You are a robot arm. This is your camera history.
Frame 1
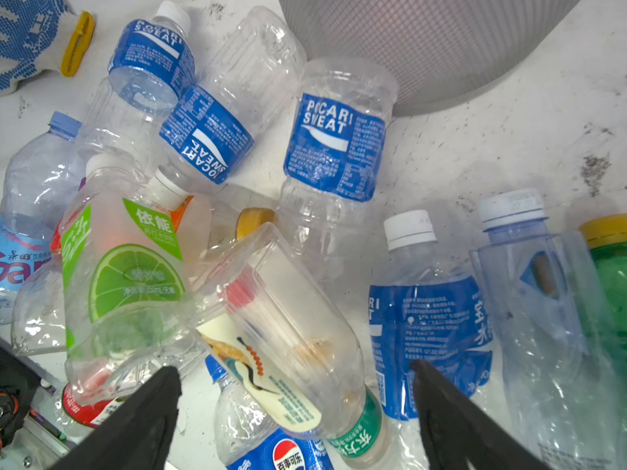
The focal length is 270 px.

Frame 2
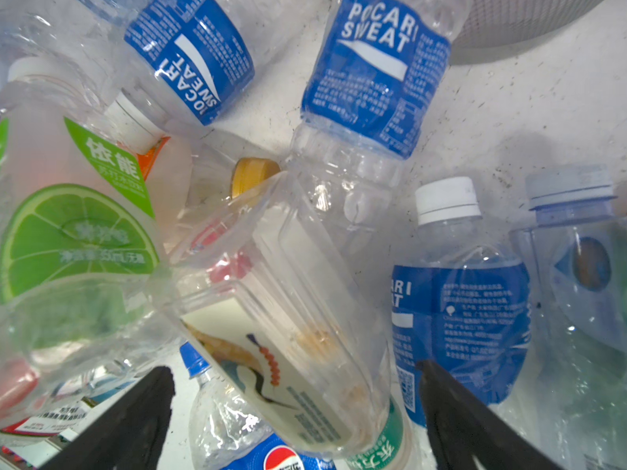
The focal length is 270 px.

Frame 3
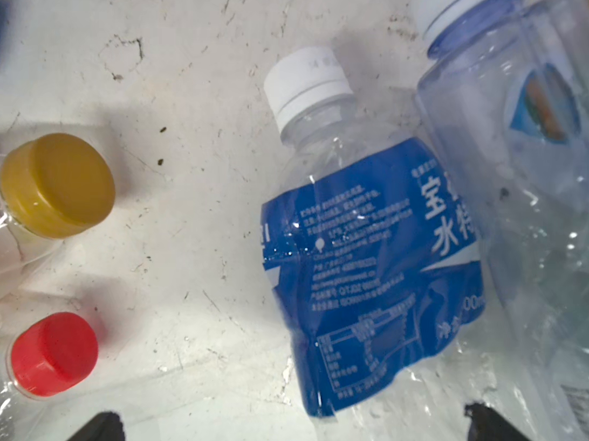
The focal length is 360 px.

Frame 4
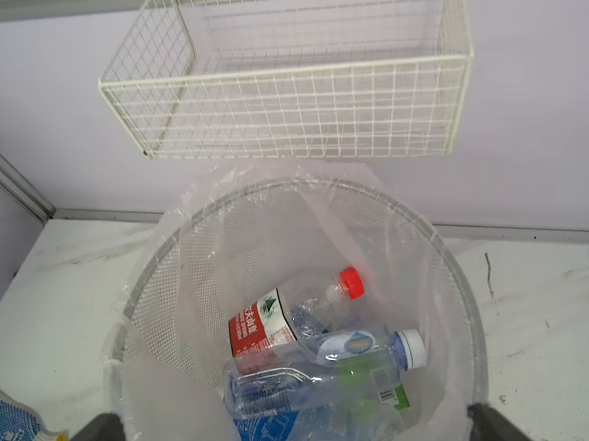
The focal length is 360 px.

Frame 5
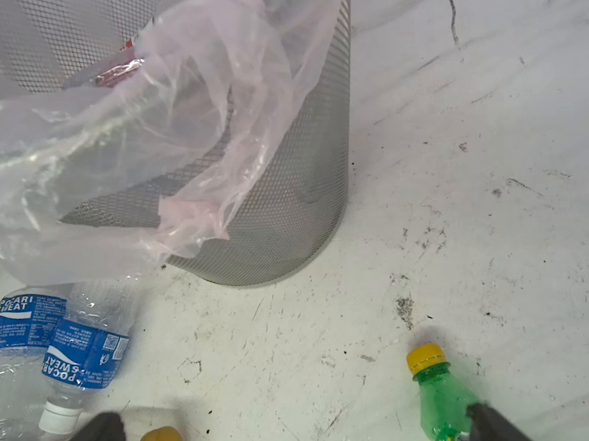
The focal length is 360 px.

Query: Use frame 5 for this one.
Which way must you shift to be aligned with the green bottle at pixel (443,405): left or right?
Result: right
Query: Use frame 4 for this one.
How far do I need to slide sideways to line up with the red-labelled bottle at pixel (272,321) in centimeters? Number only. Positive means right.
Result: -1.6
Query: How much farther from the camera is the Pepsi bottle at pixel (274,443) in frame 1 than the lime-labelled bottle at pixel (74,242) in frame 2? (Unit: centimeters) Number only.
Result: 9.9
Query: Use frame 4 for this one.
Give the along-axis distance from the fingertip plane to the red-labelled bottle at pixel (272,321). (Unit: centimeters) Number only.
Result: 23.1
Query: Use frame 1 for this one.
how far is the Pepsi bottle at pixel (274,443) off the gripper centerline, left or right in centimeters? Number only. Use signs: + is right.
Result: -1.1
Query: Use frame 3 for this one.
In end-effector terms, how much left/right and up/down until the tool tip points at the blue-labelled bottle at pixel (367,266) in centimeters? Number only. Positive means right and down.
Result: 2.5, -2.5
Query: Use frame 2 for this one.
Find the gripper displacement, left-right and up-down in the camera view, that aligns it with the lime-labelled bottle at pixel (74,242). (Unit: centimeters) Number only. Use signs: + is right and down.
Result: -7.0, -4.4
